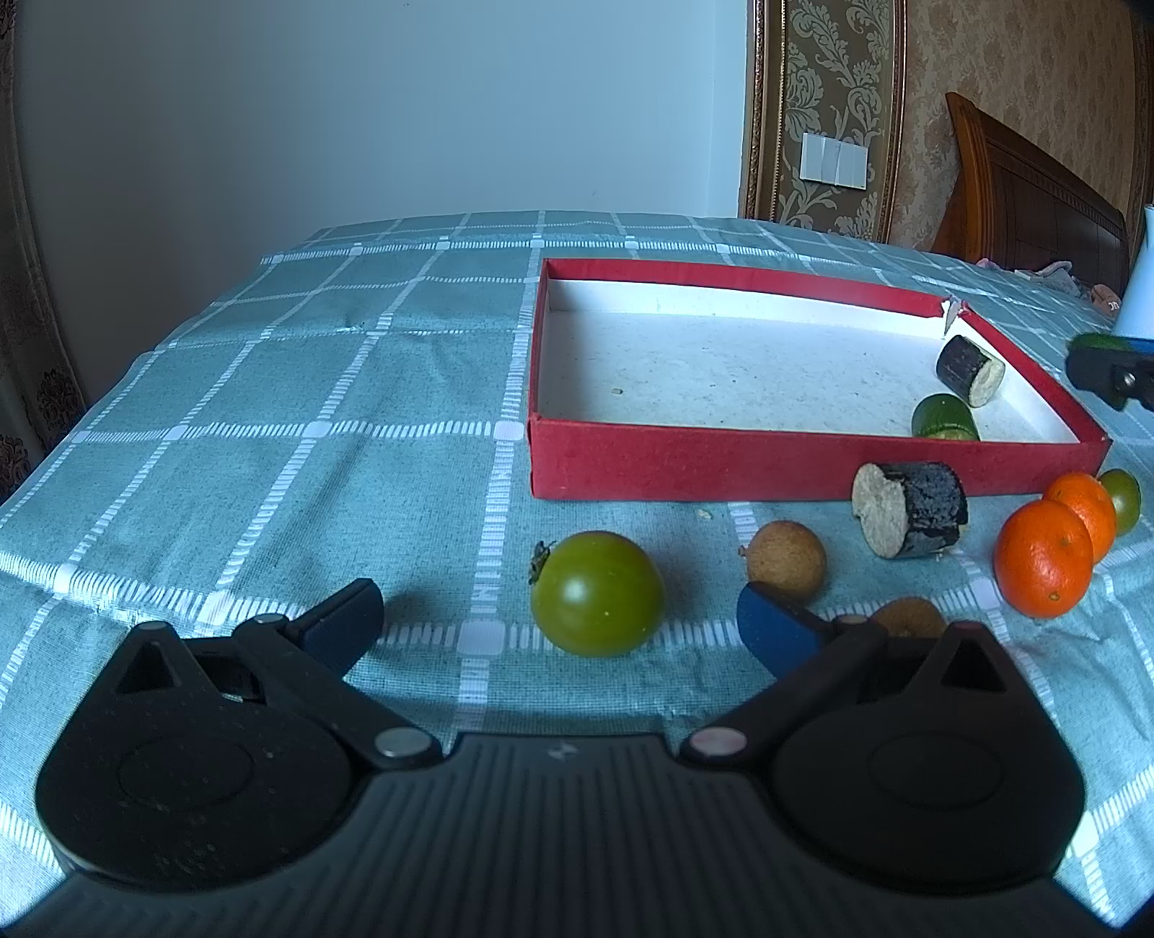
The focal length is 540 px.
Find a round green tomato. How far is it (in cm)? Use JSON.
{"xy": [598, 591], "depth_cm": 12.6}
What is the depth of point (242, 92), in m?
0.563
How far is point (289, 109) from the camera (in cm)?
60.7
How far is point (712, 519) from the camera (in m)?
0.187
